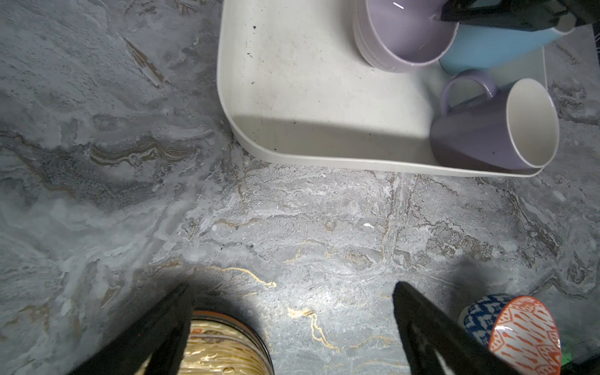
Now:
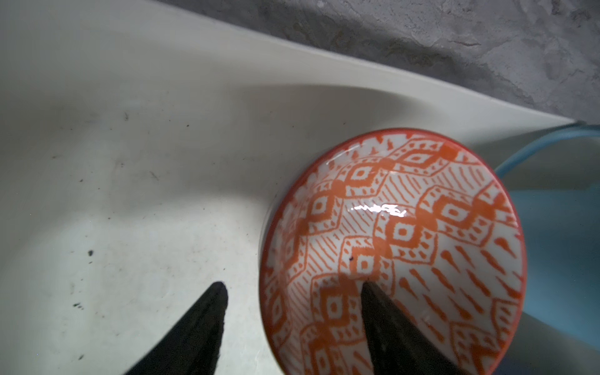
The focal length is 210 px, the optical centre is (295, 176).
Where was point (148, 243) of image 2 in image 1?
[279, 26]
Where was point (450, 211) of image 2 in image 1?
out of view
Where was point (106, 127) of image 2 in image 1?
out of view
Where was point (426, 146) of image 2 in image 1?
out of view
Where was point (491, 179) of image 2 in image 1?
out of view
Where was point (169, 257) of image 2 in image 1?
[290, 36]
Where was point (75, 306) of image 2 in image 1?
[246, 52]
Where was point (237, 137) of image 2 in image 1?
out of view
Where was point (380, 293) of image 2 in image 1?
on the gripper
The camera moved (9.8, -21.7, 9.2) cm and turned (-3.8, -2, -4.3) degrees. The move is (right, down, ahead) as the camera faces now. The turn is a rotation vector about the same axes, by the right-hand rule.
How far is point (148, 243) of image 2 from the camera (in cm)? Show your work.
Same point in image 1: (279, 26)
Lens distortion: small, but non-square pixels can throw off triangulation
Depth ~ 13.7 cm
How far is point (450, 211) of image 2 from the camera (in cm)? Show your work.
Same point in image 1: out of view, so can't triangulate
Depth ~ 11.3 cm
